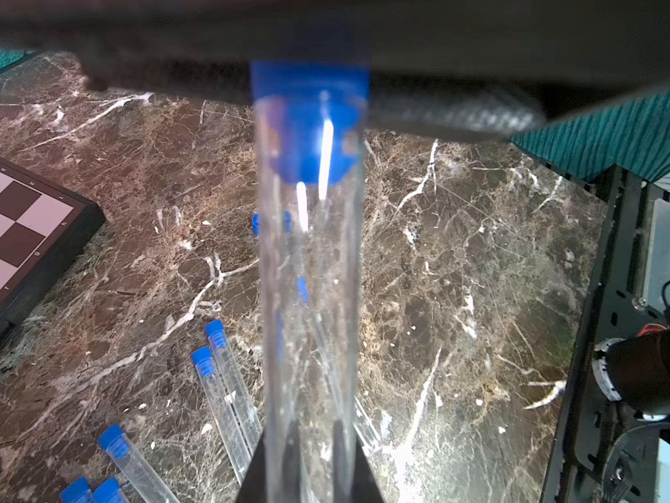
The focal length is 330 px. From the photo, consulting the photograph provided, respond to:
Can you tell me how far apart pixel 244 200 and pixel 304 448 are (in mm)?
326

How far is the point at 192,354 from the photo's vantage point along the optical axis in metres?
0.269

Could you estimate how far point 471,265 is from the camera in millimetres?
388

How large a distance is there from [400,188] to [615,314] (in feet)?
0.851

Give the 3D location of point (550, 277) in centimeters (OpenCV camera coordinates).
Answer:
(24.4, 2.8, 40.5)

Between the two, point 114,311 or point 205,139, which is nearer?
point 114,311

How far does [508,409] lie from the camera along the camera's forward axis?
32.4cm

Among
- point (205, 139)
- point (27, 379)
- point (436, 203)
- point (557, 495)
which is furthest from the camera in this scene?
point (436, 203)

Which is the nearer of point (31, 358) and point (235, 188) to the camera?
point (31, 358)

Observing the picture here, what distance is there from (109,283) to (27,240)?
0.239 feet

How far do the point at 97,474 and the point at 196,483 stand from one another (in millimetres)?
73

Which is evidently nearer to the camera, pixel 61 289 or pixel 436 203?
pixel 61 289

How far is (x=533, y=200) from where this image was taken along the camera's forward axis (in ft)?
1.497

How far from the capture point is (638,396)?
31.4cm

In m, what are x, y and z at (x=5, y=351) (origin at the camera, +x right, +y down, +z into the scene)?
(-0.272, 0.077, 0.244)

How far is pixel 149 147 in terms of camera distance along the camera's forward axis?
0.363 metres

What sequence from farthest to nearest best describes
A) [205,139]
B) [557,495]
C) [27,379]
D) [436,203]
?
[436,203], [205,139], [557,495], [27,379]

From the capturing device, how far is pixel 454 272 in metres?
0.378

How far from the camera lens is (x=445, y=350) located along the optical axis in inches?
13.20

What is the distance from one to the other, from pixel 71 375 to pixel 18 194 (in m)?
0.165

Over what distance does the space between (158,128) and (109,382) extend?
27.2 cm

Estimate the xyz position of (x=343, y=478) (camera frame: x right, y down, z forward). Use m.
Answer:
(0.001, 0.039, 0.062)

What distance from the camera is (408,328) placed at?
33.7cm
